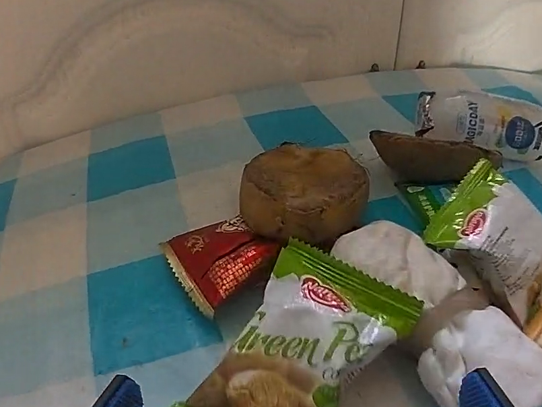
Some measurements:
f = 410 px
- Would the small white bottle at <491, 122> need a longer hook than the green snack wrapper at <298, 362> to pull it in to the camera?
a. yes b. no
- a
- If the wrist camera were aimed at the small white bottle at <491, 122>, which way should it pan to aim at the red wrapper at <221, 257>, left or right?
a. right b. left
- b
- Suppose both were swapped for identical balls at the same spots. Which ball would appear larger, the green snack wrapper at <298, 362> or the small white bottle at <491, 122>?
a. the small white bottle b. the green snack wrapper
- b
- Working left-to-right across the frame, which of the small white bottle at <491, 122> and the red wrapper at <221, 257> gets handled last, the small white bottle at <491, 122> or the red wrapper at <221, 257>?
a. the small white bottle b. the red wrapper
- a
